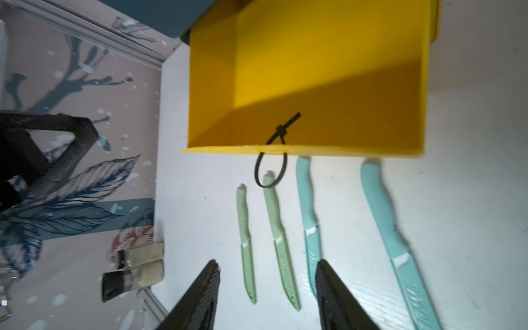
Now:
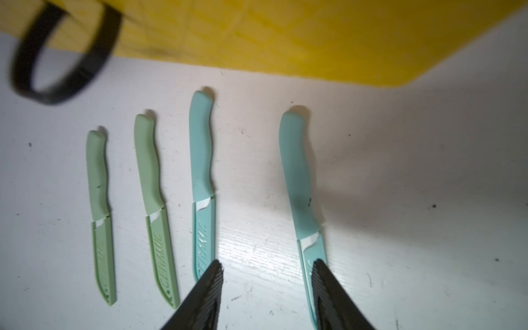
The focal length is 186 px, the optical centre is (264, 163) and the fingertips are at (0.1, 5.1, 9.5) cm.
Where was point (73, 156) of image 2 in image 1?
[228, 203]
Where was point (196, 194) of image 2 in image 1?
[305, 224]
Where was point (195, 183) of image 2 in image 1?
[303, 216]
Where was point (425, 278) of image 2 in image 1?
out of view
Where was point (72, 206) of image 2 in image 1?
[228, 234]
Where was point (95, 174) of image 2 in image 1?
[241, 213]
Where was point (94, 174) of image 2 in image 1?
[241, 213]
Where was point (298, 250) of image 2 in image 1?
[392, 268]
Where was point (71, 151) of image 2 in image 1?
[226, 200]
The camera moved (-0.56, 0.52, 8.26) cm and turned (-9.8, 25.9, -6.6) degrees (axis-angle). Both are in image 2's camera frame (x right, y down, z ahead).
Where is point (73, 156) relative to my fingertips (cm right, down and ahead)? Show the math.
Same point in image 1: (228, 203)
Lens distortion: small
With the camera's turn undone = (228, 203) rotated by (9.8, -25.9, 6.6) degrees = (123, 165)
Disparity in x = 123 - 73 = 50 px
Pixels from centre = 123 - 264 = -141 px
Depth = (focal length * move right - pixels from centre * move ahead) / disparity = (186 * (-0.56) - (-141) * 8.26) / 50 = (-104.16 - (-1164.66)) / 50 = 1060.5 / 50 = 21.2 cm
Right of the camera ≈ -21.9 cm
Down from the camera ≈ -0.7 cm
From the fingertips = (right, down, depth) - fingertips = (-21.9, -0.7, 21.2) - (0.1, 5.1, 9.5) = (-22.0, -5.8, 11.7) cm
Between the fingers? no
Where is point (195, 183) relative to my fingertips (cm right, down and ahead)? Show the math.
Same point in image 1: (303, 216)
Lens distortion: small, but non-square pixels can throw off triangulation
Depth by eye ≈ 15.9 cm
Right of the camera = (x - centre x) * depth / focal length = (195 - 264) * 15.9 / 186 = -5.9 cm
Down from the camera = (y - centre y) * depth / focal length = (183 - 163) * 15.9 / 186 = 1.7 cm
From the fingertips = (right, down, depth) - fingertips = (-5.9, 1.7, 15.9) - (0.1, 5.1, 9.5) = (-6.0, -3.4, 6.4) cm
Between the fingers? no
